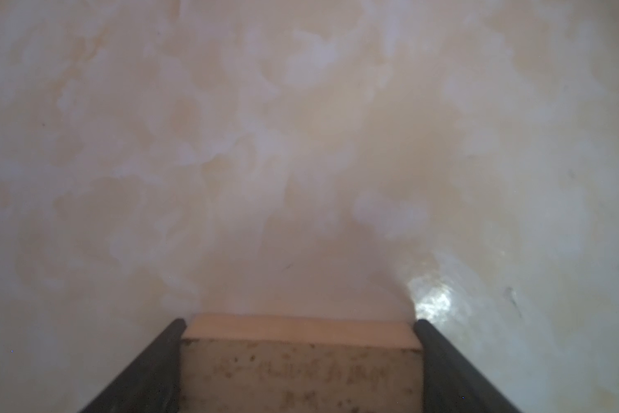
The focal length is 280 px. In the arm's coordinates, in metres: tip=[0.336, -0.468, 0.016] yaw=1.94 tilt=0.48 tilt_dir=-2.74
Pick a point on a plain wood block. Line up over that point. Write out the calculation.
Plain wood block: pixel (299, 367)
Spot straight below the gripper: (299, 332)
Offset right in the picture ≈ 0.000 m
Offset up in the picture ≈ -0.004 m
Picture right, in the arm's axes = (cos(yaw), sin(yaw)) = (cos(1.94), sin(1.94)) = (-0.361, 0.933)
Picture up, in the arm's axes = (-sin(yaw), cos(yaw)) = (-0.933, -0.361)
Move = offset right × picture right + offset up × picture up = 0.000 × (-0.361, 0.933) + (-0.004) × (-0.933, -0.361) = (0.004, 0.001) m
New position = tip + move = (0.336, -0.468) + (0.004, 0.001) = (0.340, -0.467) m
Length of the move = √(0.004² + 0.001²) = 0.004 m
Lined up before the move (within 0.02 m)? 0.004 < 0.02, so yes
